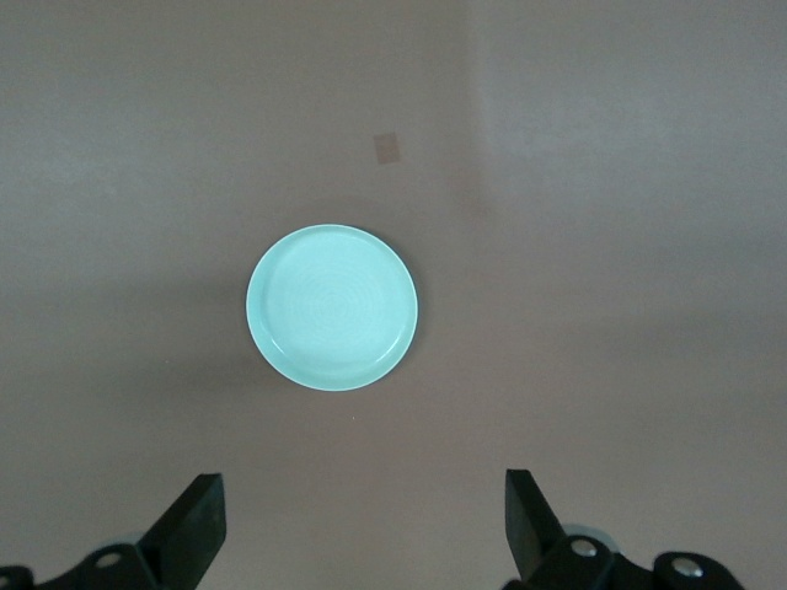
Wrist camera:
In the end effector frame, the vertical misalignment between the approach axis and the green plate @ (332, 306) is 2.3 cm up.
The axial distance from the jaws to the green plate @ (332, 306) is 36.7 cm.
With the gripper as reference, the green plate @ (332, 306) sits to the left.
